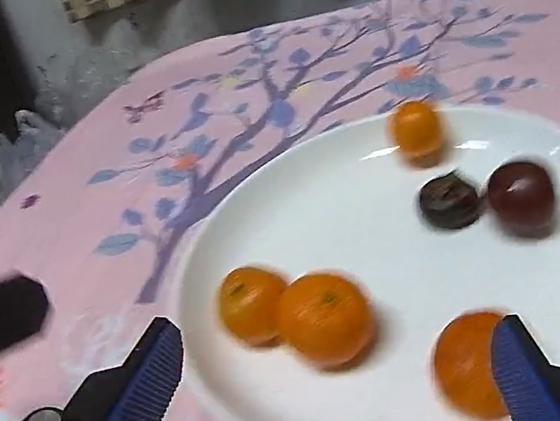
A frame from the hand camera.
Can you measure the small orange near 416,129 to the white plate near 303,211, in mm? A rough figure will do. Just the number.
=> 92
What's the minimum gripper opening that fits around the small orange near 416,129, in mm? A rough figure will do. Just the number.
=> 36
